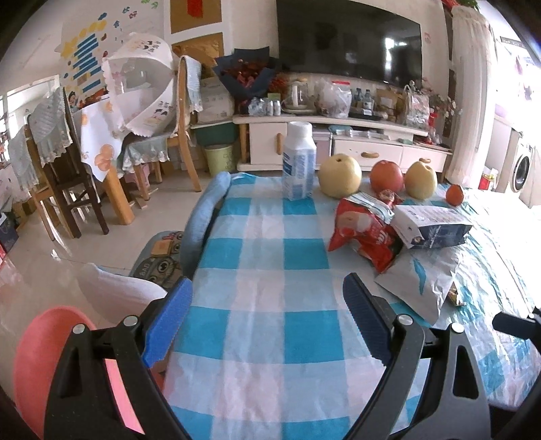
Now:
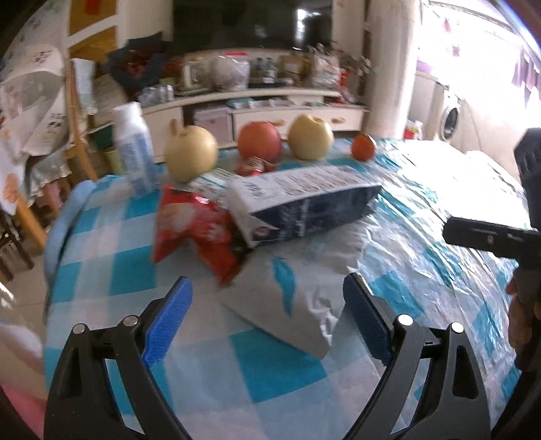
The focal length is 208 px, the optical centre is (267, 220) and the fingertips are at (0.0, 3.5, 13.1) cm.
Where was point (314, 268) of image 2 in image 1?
[435, 269]
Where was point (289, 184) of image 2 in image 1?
[427, 214]
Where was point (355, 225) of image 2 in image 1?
[454, 248]
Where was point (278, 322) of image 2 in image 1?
[414, 298]
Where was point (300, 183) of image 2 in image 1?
[432, 215]
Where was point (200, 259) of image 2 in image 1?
[361, 253]
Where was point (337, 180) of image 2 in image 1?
[450, 217]
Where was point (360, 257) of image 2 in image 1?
[455, 269]
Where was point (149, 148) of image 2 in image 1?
[314, 163]
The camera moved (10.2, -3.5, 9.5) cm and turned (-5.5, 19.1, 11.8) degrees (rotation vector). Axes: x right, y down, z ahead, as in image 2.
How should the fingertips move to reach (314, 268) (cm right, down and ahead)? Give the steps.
In image 1: (435, 269)
Lens distortion: significant, but it mostly cancels in the depth
Corrected for the turn = (435, 269) rotated by (5.5, -19.1, -11.8) degrees = (344, 219)
Shift in y = 219 - 268 = -49 px
Pixels from centre = 219 - 220 = -1 px
Depth = (focal length * move down - pixels from centre * move ahead) / shift = (208 * (-3.5) - (-1) * 9.5) / (-49) = (-728 - (-9.5)) / (-49) = -718.5 / (-49) = 14.7 cm
Right of the camera: about 3.5 cm
Down from the camera: about 3.5 cm
From the fingertips = (right, down, depth) - fingertips = (3.5, 3.5, 14.7) - (0.0, 3.5, 13.1) = (3.5, 0.0, 1.6) cm
Is that point where the fingertips would close? no
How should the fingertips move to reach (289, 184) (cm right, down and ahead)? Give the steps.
In image 1: (427, 214)
Lens distortion: too large to triangulate
Depth: about 15.9 cm
Right of the camera = (x - centre x) * depth / focal length = (289 - 267) * 15.9 / 208 = 1.7 cm
Down from the camera = (y - centre y) * depth / focal length = (184 - 220) * 15.9 / 208 = -2.8 cm
From the fingertips = (right, down, depth) - fingertips = (1.7, -2.8, 15.9) - (0.0, 3.5, 13.1) = (1.7, -6.3, 2.8) cm
Is that point where the fingertips would close? no
